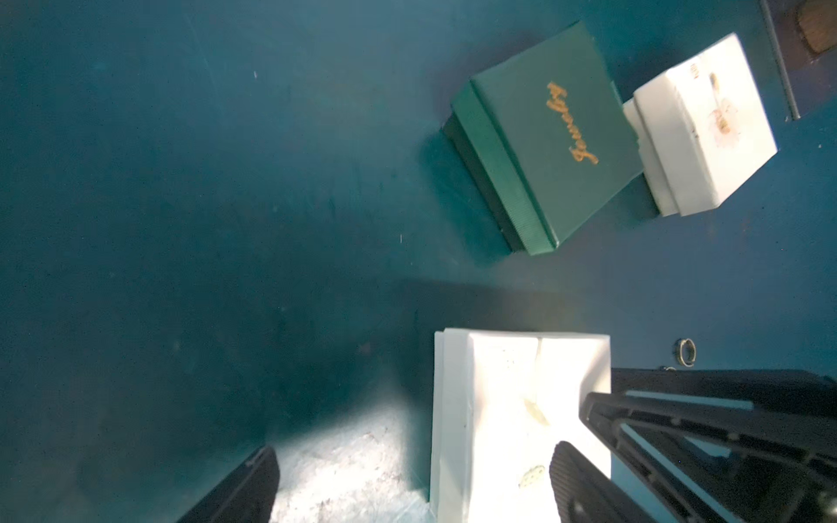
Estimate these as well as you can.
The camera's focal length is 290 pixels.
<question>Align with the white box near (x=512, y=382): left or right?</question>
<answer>right</answer>
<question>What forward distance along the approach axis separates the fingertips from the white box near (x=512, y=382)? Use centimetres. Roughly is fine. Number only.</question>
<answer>3</answer>
